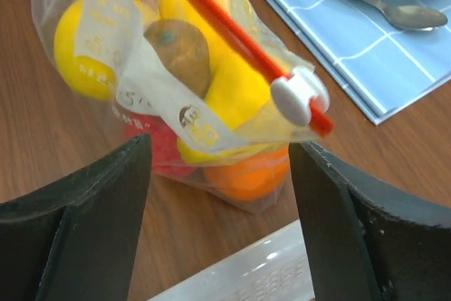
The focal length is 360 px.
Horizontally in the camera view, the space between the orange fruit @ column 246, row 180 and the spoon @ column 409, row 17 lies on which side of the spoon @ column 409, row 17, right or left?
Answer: Left.
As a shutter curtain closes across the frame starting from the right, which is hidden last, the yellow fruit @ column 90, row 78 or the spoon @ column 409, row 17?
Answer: The yellow fruit.
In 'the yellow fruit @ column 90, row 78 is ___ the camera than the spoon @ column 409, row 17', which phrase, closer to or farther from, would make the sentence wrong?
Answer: Farther from.
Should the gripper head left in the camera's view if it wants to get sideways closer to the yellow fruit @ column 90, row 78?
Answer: Yes.
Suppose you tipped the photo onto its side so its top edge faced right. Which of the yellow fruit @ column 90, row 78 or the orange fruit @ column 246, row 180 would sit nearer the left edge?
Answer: The orange fruit.
